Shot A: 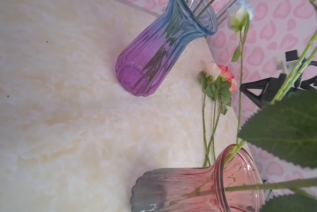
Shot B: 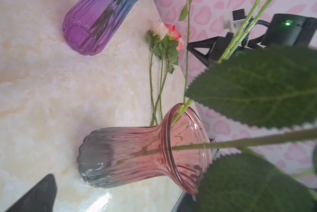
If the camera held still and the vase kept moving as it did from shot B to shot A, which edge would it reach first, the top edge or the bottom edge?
the bottom edge

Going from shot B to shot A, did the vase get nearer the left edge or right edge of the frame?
right edge

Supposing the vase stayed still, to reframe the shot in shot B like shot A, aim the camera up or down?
up

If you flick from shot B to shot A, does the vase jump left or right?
right

